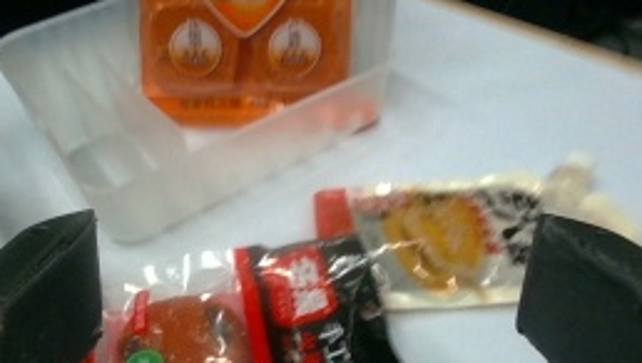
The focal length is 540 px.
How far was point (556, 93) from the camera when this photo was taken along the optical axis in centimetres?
42.6

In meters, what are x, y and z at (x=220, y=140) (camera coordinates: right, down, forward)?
(-0.057, -0.023, 0.301)

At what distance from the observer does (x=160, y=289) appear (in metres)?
0.282

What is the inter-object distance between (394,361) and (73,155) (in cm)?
27.3

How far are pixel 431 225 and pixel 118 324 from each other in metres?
0.168

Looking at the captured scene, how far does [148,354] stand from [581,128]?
0.318 metres

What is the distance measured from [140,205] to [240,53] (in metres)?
0.140

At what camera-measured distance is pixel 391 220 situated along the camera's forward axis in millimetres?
297

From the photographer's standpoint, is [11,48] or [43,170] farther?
[43,170]

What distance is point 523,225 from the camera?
30.1 centimetres

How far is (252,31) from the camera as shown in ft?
1.220

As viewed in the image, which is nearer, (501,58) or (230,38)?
(230,38)

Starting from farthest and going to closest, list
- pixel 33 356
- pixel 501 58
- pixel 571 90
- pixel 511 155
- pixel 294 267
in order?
1. pixel 501 58
2. pixel 571 90
3. pixel 511 155
4. pixel 294 267
5. pixel 33 356

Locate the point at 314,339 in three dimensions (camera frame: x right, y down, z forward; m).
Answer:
(-0.003, 0.072, 0.245)

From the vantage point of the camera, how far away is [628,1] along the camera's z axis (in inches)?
71.97

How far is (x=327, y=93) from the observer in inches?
13.42

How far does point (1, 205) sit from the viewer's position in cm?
34.1

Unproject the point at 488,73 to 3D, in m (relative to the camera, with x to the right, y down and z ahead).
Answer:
(0.130, -0.084, 0.452)

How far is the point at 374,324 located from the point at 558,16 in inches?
61.61

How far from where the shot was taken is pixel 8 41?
328 millimetres

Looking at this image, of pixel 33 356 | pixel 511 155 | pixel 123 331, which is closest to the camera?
pixel 33 356

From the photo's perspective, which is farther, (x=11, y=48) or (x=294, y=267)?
(x=11, y=48)

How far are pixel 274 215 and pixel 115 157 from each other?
0.130 meters
